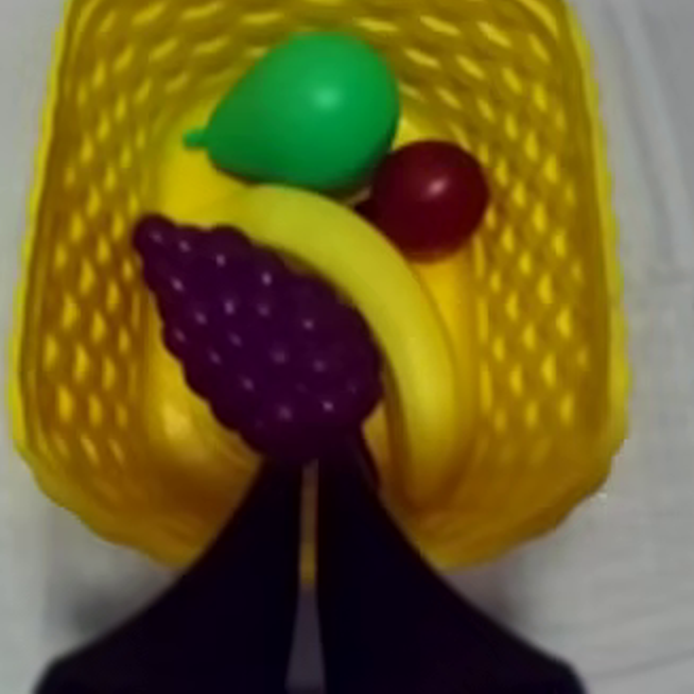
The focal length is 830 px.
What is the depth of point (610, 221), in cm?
24.3
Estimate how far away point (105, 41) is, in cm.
26.9
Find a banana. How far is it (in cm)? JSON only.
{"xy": [402, 332], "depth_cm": 29.1}
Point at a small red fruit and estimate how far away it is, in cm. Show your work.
Pixel: (429, 194)
Opposite edges: (391, 239), (470, 153)
Span in the image = √((470 − 391)² + (239 − 153)²) = 117 px
Real span ≈ 4.5 cm
Distance = focal length × real span / span in the image = 830 × 4.5 / 117 = 31.9 cm
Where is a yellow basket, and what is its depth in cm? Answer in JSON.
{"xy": [62, 172], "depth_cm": 24.7}
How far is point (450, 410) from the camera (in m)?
0.286
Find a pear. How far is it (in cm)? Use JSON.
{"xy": [306, 107], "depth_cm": 29.6}
